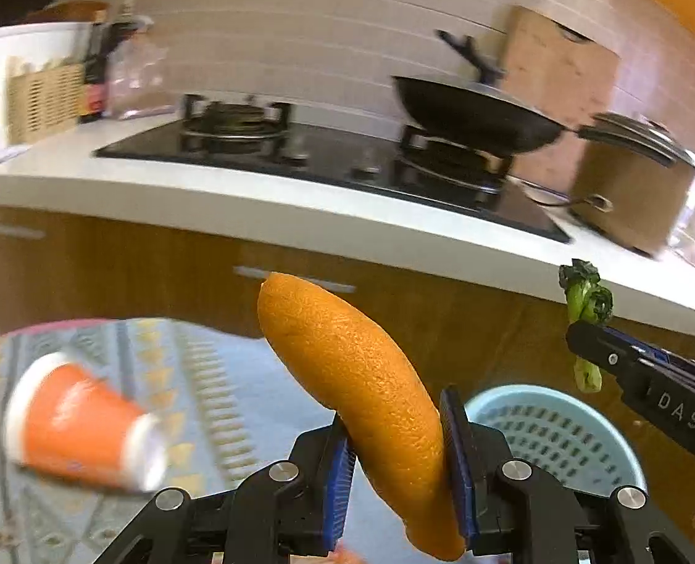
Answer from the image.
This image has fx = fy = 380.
Can you see whether the spot located at (366,392) or the spot at pixel (475,216) is farther from the camera?
I think the spot at pixel (475,216).
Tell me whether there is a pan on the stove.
Yes, a dark pan is on the stove.
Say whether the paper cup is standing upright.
No, the paper cup is lying on its side.
Next: depth of the spot at pixel (434,119) minus depth of the spot at pixel (151,375). Use centimetres.
About 25.9 centimetres further away.
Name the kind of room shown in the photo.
A kitchen
